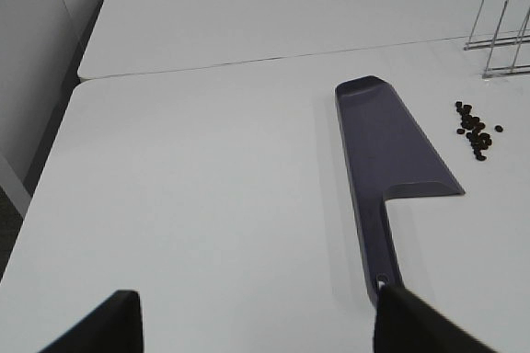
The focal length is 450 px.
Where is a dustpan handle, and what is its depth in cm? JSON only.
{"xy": [379, 257], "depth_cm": 43.4}
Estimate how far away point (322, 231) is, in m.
0.461
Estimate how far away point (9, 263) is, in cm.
47.0
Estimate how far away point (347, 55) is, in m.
0.677
